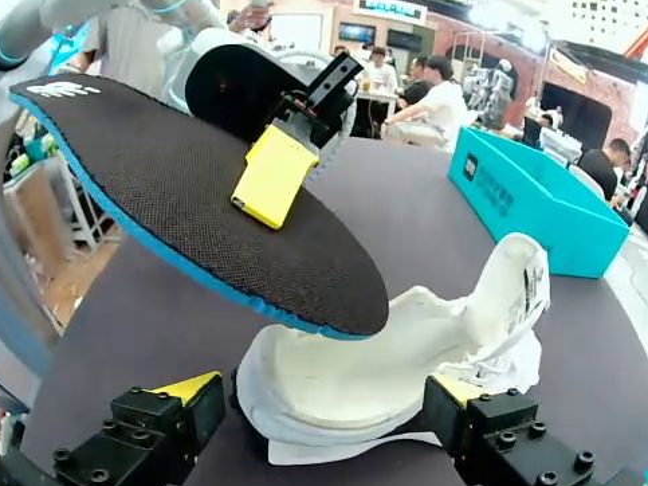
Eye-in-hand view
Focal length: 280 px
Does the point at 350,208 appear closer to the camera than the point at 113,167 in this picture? No.
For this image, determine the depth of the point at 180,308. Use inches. 11.5 inches.
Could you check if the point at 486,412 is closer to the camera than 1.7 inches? No.
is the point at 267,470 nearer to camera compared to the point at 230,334 Yes.
